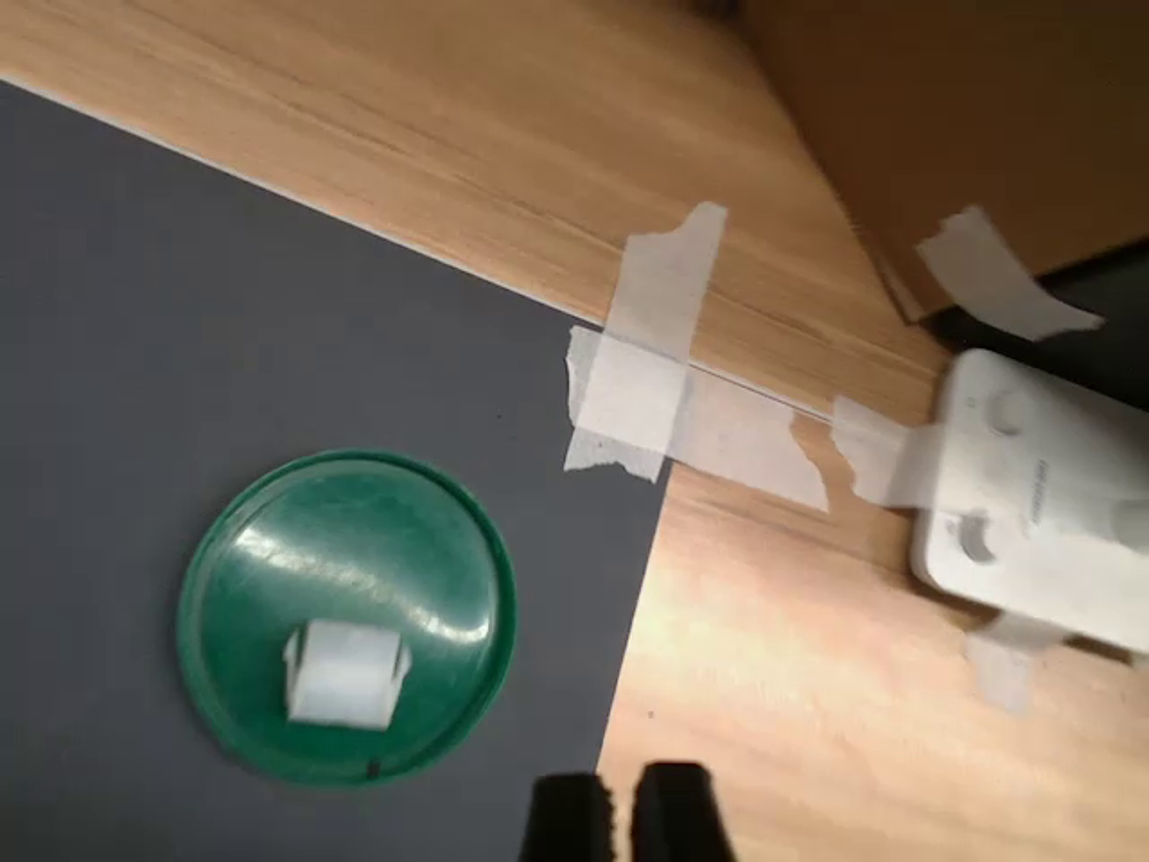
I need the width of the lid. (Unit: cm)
8.8 cm
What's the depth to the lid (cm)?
29.2 cm
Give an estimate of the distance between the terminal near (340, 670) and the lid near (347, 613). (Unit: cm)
2.0 cm
